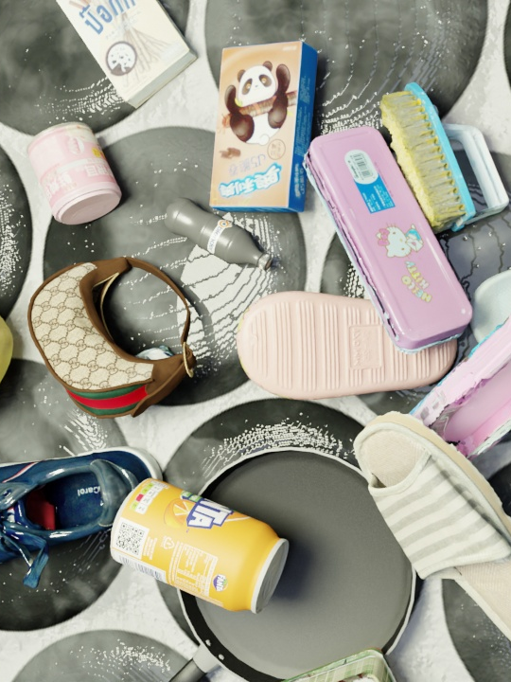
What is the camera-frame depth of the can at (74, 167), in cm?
83.4
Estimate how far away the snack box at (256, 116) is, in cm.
80.4
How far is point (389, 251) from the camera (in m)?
0.741
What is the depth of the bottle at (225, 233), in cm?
82.0
